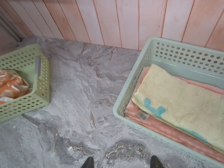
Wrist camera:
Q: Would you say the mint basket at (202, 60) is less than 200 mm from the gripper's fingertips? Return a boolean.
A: false
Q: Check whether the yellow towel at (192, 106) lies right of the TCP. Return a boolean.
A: true
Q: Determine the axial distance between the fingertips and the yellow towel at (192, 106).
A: About 19.7 cm, forward only.
